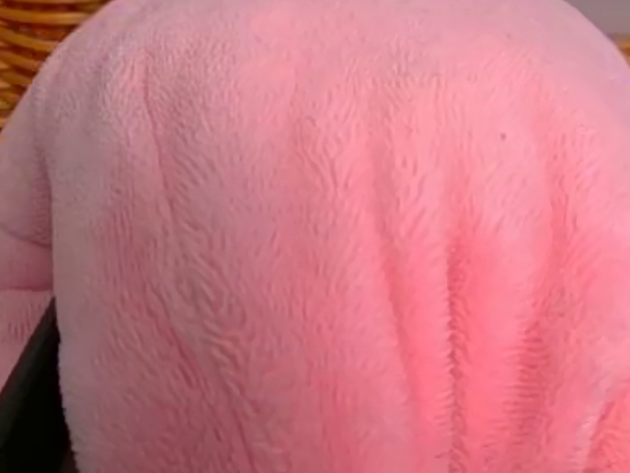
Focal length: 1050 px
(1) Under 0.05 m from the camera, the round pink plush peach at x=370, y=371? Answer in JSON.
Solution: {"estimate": false}
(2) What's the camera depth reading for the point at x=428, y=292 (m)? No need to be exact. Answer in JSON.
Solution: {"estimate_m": 0.09}
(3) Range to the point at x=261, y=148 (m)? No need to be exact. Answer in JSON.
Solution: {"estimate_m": 0.09}
